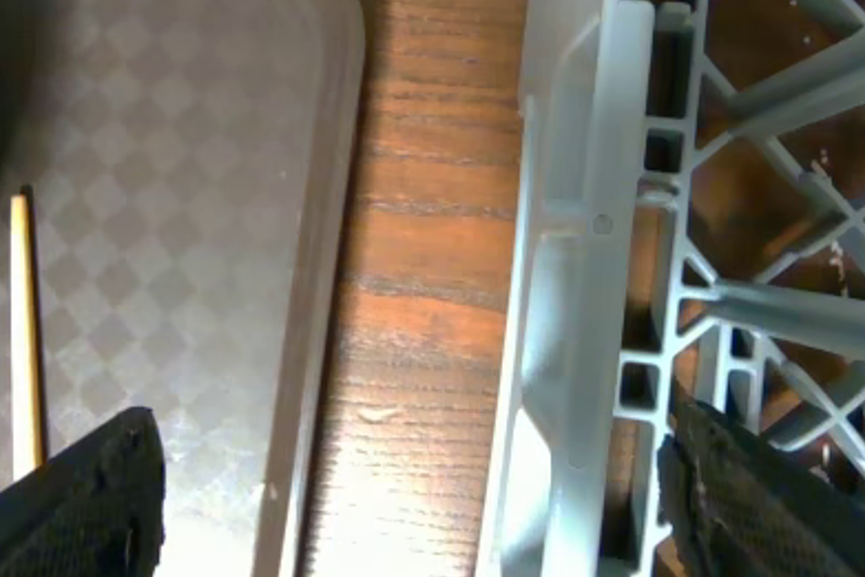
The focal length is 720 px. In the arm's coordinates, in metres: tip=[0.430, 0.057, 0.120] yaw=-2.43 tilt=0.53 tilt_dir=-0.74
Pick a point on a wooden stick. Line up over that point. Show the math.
Wooden stick: at (27, 441)
Where the gripper would land: (430, 357)
Error right in the picture ≈ -0.128 m
Error up in the picture ≈ -0.029 m
Picture right, in the arm's axes = (cos(yaw), sin(yaw)) = (cos(-2.43), sin(-2.43)) = (-0.757, -0.653)
Picture up, in the arm's axes = (-sin(yaw), cos(yaw)) = (0.653, -0.757)
Move = error right × picture right + error up × picture up = -0.128 × (-0.757, -0.653) + (-0.029) × (0.653, -0.757) = (0.078, 0.106) m
Target = tip + move = (0.430, 0.057) + (0.078, 0.106) = (0.508, 0.163) m
Length of the move = √(0.078² + 0.106²) = 0.132 m
Lined up to begin with (within 0.02 m)? 0.132 ≥ 0.02, so no
